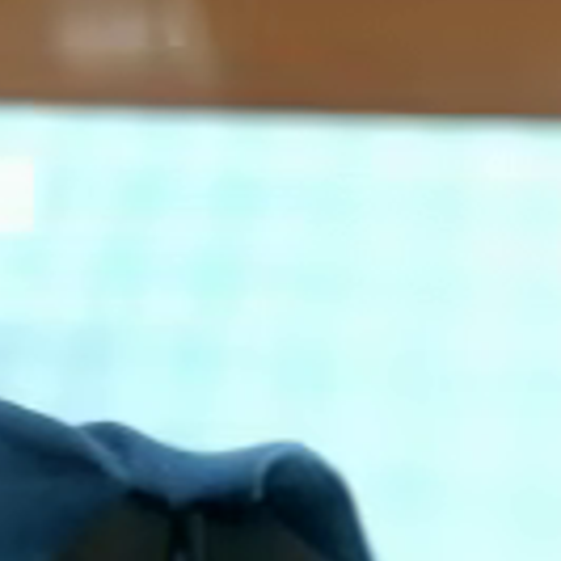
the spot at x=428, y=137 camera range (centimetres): 78.9
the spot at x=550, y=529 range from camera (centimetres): 61.9
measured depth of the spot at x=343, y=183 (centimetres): 77.5
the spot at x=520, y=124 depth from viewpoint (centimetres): 78.8
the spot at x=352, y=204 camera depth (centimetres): 76.4
